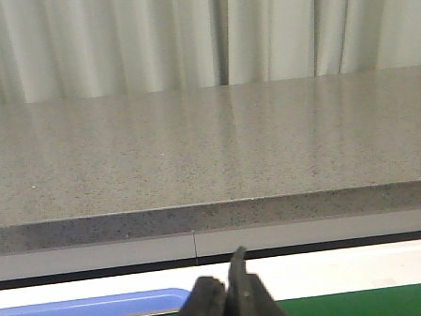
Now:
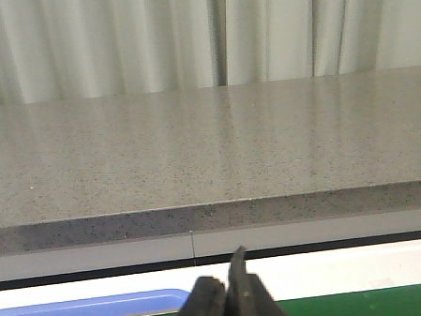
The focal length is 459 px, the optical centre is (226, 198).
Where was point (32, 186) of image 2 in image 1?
[34, 185]
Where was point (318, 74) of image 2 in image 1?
[320, 74]
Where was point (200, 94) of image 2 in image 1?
[201, 93]
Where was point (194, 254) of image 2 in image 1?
[196, 254]
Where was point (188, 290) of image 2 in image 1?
[189, 289]
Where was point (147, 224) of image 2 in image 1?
[149, 224]
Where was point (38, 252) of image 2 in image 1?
[40, 252]
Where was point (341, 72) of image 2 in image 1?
[343, 72]
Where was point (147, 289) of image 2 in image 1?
[149, 288]
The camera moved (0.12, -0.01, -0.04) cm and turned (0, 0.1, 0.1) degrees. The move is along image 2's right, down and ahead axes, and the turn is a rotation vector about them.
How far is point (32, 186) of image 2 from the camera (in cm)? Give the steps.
Same point in image 1: (34, 185)
Lens distortion: small
Corrected for the turn = (34, 185) rotated by (0, -0.1, -0.1) degrees = (33, 185)
Disparity in x = 33 - 32 = 1 px, too small to triangulate
Depth by eye ≈ 68.0 cm
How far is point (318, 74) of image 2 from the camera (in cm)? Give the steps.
Same point in image 1: (320, 74)
Lens distortion: small
Corrected for the turn = (320, 74) rotated by (0, -0.1, -0.1) degrees = (319, 74)
Disparity in x = 319 - 318 = 1 px, too small to triangulate
Depth by eye ≈ 119.9 cm
